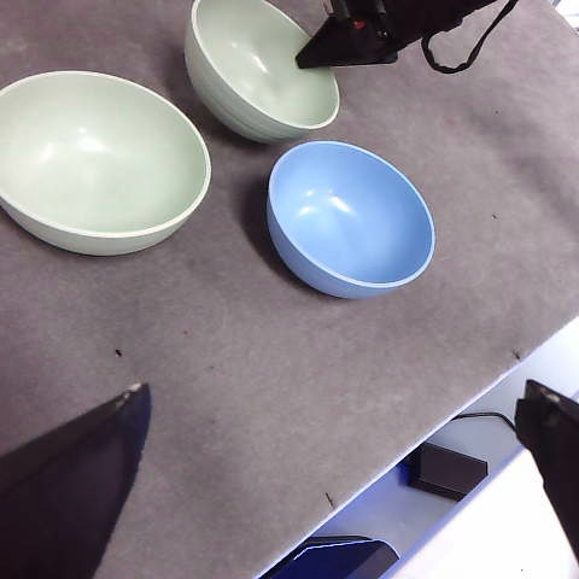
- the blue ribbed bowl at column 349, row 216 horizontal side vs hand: right
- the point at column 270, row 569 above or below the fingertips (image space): below
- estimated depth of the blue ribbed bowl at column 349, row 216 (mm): 476
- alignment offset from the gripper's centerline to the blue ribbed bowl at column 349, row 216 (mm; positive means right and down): (11, 35)
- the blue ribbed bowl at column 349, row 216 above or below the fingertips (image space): above
